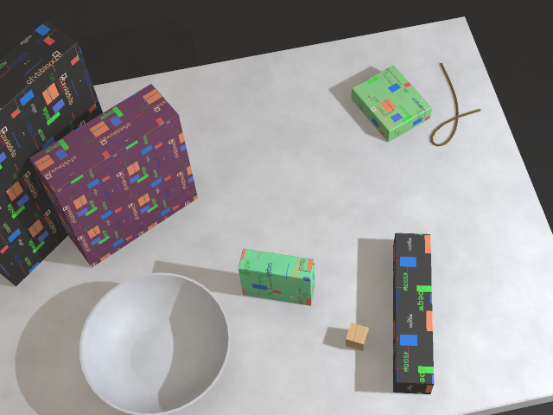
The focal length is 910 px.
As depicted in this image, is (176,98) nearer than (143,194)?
No

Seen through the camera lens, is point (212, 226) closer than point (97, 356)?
No

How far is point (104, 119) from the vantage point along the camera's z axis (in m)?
1.077

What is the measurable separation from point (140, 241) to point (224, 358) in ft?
0.735

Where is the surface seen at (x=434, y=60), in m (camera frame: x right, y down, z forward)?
(0.232, -0.215, 1.345)

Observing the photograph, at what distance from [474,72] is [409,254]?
1.111 feet

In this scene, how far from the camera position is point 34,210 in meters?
1.129

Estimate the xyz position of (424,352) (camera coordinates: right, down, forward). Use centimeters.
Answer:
(17.5, 17.1, 108.1)

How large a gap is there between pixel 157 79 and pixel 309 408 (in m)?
0.543

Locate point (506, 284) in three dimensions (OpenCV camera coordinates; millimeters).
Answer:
(292, 98, 1162)

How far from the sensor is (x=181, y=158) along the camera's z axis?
114.8 cm

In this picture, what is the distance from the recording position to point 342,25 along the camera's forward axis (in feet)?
7.134

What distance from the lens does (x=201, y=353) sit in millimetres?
1127

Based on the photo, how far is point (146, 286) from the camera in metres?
1.141

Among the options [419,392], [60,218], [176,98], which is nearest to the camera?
[419,392]

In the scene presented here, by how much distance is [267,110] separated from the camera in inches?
51.72

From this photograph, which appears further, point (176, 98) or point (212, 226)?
point (176, 98)

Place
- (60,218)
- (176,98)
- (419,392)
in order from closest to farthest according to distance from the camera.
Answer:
1. (419,392)
2. (60,218)
3. (176,98)

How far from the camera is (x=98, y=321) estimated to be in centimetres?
111.9

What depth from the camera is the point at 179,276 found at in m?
1.130

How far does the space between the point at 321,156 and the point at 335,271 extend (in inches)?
6.94

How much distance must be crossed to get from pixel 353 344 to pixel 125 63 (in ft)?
4.035

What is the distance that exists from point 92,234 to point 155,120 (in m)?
0.177
